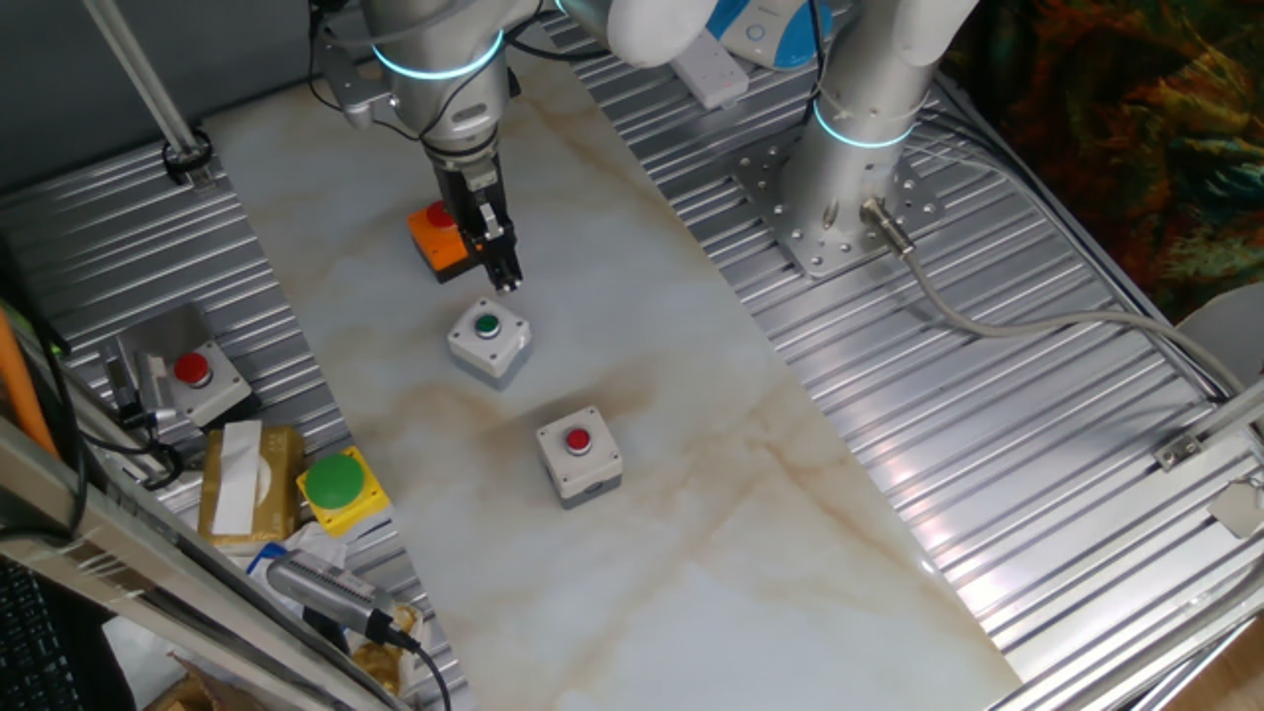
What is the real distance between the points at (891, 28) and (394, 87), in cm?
51.3
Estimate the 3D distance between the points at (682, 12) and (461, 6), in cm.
15.4
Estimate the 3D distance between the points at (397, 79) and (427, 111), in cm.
3.3
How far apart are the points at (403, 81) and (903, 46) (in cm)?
52.7
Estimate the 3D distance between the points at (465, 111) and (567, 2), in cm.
12.7
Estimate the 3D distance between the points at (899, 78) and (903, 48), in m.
0.047
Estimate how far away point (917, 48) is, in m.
0.944
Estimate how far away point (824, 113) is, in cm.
107.7
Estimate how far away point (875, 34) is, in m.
0.948
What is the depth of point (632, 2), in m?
0.606
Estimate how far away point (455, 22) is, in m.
0.642
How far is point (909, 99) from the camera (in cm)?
102.6
